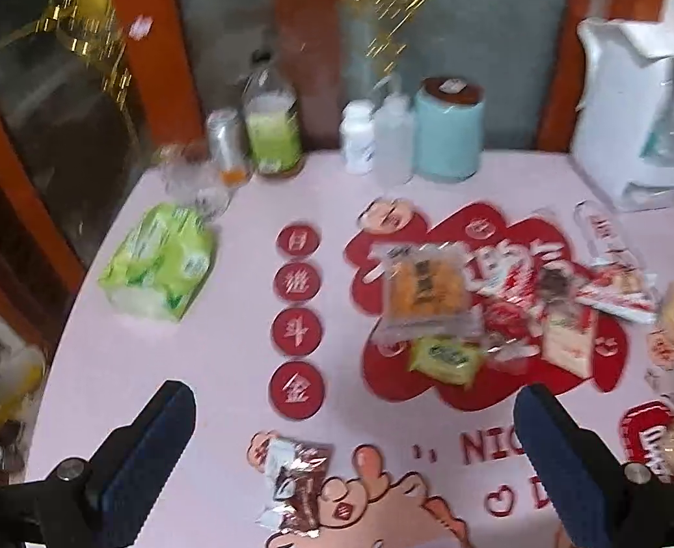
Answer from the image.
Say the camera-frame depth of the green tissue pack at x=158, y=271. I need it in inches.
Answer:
16.8 inches.
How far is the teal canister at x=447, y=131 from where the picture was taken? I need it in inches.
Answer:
20.3 inches.
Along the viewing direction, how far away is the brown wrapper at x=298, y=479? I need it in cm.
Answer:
30.4 centimetres.
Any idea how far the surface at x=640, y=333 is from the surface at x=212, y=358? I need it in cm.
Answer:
50.7 centimetres.
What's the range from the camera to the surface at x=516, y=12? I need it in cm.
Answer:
48.1 centimetres.
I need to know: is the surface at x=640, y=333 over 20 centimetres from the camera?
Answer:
Yes.
